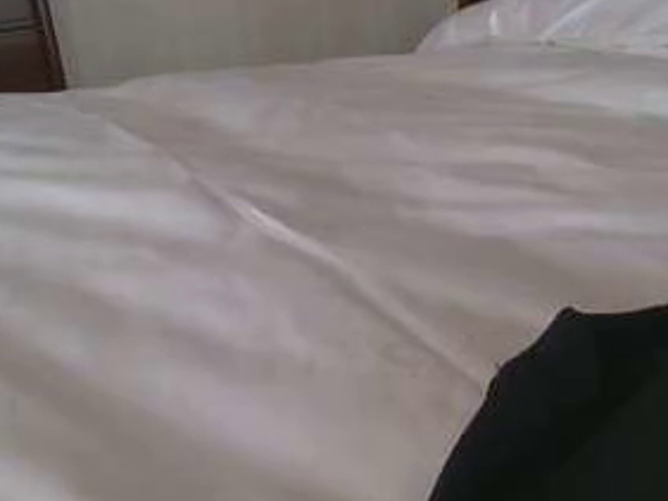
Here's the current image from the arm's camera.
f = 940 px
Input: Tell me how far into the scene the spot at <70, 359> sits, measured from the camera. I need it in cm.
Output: Approx. 38.5 centimetres
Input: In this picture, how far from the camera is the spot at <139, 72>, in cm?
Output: Approx. 330.9 centimetres
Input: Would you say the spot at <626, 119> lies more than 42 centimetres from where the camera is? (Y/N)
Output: Y
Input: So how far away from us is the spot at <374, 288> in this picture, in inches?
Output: Approx. 16.1 inches
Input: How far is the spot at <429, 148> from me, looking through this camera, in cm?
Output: Approx. 71.0 centimetres
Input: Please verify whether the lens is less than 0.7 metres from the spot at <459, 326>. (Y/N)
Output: Y
